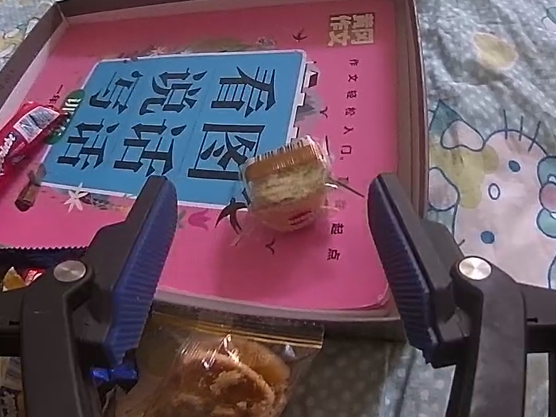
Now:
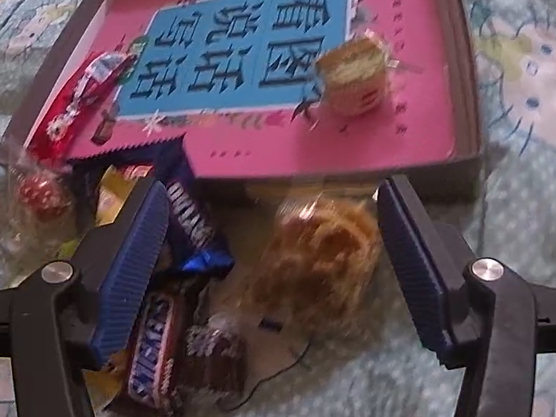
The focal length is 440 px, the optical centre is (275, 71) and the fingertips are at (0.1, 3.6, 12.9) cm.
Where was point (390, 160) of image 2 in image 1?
[314, 298]
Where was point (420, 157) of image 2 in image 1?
[346, 299]
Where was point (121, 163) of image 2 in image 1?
[24, 263]
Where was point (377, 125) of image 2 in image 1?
[308, 245]
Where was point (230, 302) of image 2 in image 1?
[133, 415]
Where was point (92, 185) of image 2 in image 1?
out of view
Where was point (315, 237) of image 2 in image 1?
[217, 383]
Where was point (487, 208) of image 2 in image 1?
[415, 360]
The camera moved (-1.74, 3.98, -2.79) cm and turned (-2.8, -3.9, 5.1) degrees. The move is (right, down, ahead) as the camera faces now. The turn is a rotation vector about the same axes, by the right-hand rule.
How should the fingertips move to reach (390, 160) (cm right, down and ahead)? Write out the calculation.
In image 1: (314, 298)
Lens distortion: too large to triangulate
Depth by eye ≈ 19.9 cm
Right of the camera ≈ 5.4 cm
Down from the camera ≈ 4.2 cm
From the fingertips = (right, down, depth) − fingertips = (5.4, 4.2, 19.9) − (0.1, 3.6, 12.9) = (5.3, 0.6, 7.0) cm
Is that point where the fingertips would close? no
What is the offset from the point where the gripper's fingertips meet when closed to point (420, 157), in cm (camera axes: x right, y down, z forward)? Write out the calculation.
In image 1: (346, 299)
Lens distortion: too large to triangulate
Depth by eye ≈ 19.2 cm
Right of the camera ≈ 6.6 cm
Down from the camera ≈ 3.9 cm
From the fingertips = (right, down, depth) − fingertips = (6.6, 3.9, 19.2) − (0.1, 3.6, 12.9) = (6.5, 0.3, 6.3) cm
Is that point where the fingertips would close? no
